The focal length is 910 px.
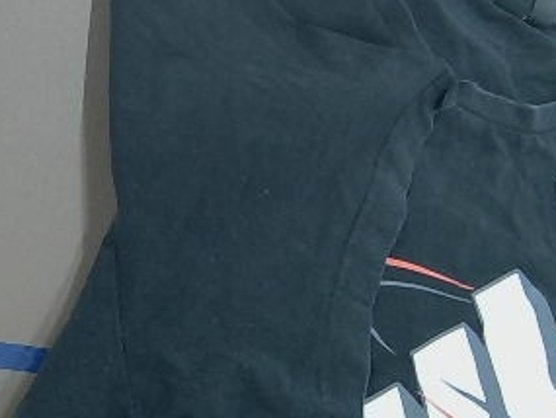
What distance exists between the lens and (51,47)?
377 mm

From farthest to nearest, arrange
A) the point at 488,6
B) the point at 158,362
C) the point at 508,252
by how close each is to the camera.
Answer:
the point at 488,6, the point at 508,252, the point at 158,362

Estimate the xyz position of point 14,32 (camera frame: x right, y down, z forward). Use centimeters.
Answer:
(-11.0, -7.4, 36.9)

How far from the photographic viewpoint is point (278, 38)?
1.440ft

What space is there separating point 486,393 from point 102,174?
218 mm

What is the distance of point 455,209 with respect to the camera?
0.474 meters

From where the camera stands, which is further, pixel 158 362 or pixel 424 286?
pixel 424 286

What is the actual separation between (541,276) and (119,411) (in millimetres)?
249

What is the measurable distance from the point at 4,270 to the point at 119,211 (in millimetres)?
53

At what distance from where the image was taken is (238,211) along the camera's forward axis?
403 mm

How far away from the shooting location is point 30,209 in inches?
13.97

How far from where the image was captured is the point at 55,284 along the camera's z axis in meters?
0.354

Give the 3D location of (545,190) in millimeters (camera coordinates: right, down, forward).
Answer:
(142, -10, 509)

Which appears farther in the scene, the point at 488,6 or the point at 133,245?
the point at 488,6

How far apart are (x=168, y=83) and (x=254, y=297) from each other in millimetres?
101

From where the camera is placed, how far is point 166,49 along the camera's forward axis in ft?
1.313

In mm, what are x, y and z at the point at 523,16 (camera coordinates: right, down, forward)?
(136, -108, 528)

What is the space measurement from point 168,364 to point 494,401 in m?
0.179

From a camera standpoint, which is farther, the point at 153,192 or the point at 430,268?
the point at 430,268

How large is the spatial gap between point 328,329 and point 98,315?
0.112 m

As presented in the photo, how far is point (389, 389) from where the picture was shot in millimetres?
428

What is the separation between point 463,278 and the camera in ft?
1.531

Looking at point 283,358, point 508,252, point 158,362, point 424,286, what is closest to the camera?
point 158,362
